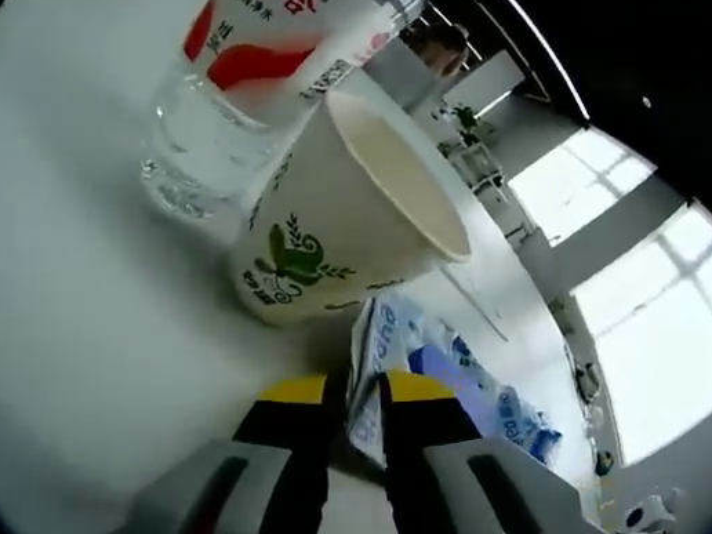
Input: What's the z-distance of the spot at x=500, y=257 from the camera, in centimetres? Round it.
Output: Roughly 65 cm.
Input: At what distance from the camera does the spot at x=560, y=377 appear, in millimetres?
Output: About 662 mm from the camera.
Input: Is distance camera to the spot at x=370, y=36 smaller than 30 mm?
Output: Nope.
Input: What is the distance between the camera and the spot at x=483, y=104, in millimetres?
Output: Looks like 4551 mm.
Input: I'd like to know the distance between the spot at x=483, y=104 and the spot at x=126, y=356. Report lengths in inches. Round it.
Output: About 236 in.
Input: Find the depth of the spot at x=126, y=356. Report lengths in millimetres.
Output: 71 mm from the camera.
